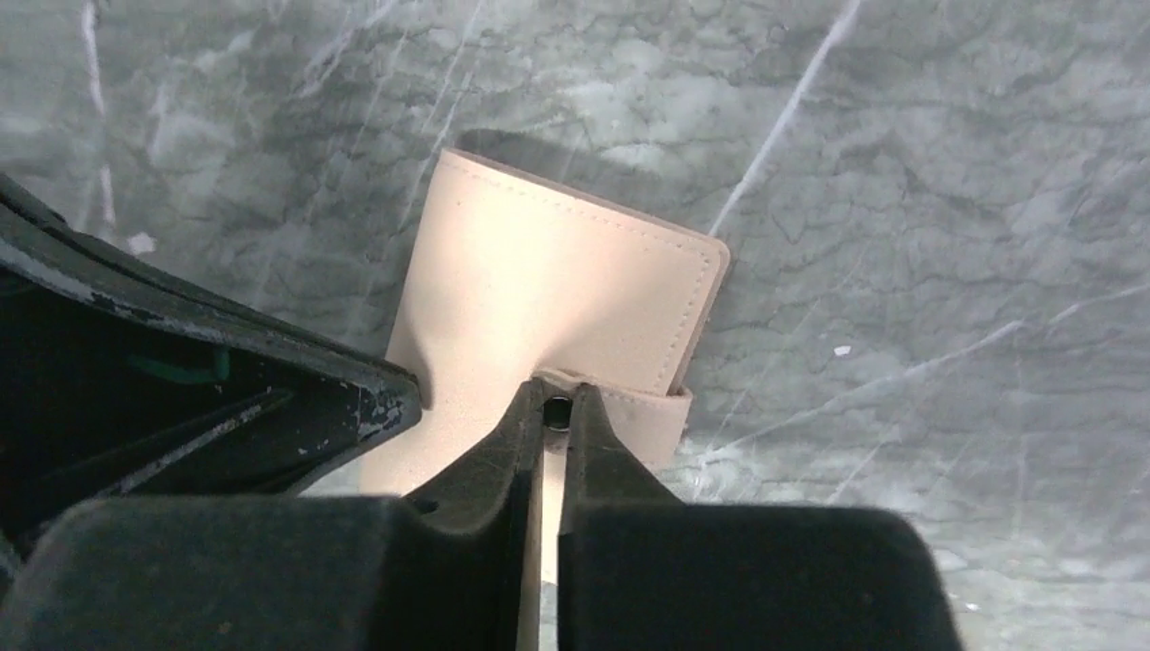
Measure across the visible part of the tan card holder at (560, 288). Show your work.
True span ≈ 8.2 cm
Opposite edges: (398, 317), (691, 397)
Span in pixels = sqrt((691 - 398)^2 + (397 - 317)^2) = 304 px
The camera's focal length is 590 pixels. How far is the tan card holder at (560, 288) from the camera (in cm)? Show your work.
Depth = focal length * true span / span in pixels = 590 * 8.2 / 304 = 15.9 cm
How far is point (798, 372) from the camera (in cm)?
16.5
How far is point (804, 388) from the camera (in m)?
0.166
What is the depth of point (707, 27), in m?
0.143
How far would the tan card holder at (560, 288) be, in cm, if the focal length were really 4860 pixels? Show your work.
Depth = focal length * true span / span in pixels = 4860 * 8.2 / 304 = 131.1 cm
